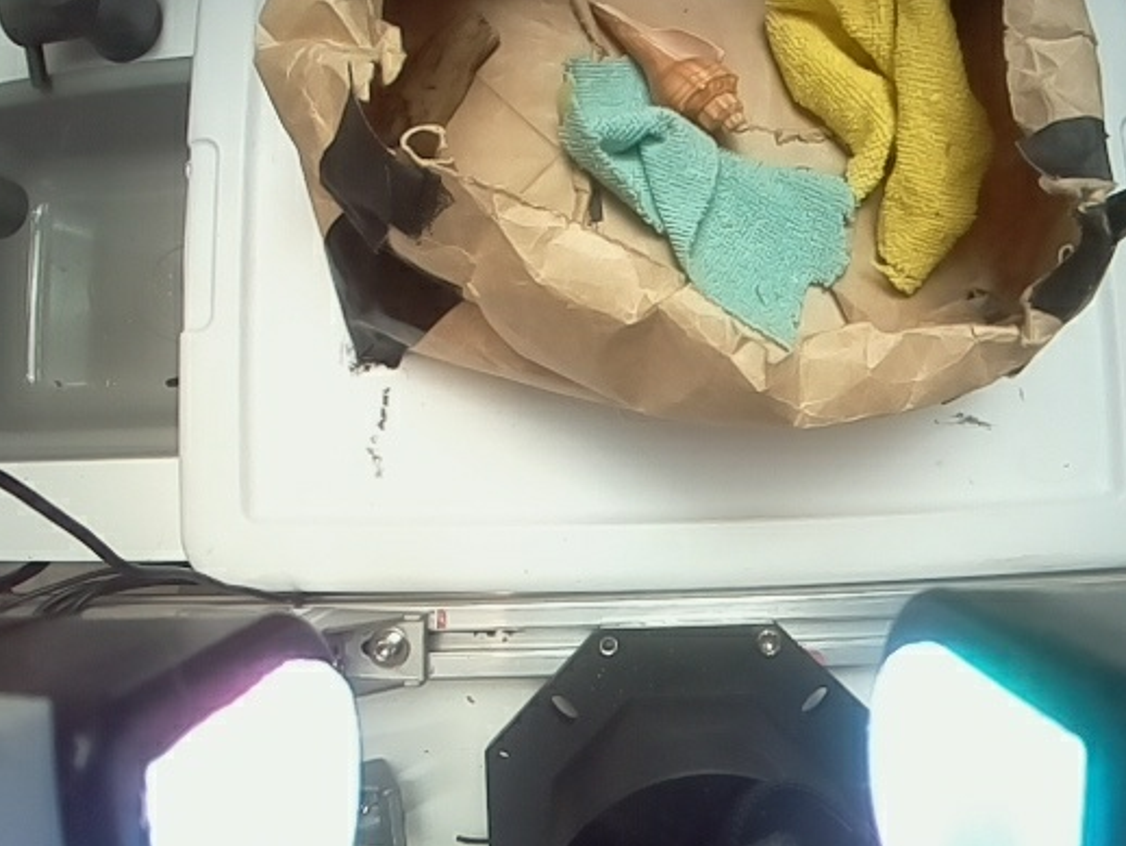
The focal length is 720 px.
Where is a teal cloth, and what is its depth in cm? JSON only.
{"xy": [724, 201], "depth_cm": 30.2}
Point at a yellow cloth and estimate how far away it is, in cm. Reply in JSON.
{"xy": [890, 90], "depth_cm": 28.2}
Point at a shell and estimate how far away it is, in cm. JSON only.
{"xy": [683, 70], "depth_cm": 28.8}
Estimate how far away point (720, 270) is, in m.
0.303
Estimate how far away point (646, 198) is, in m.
0.298
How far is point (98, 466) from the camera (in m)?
0.332
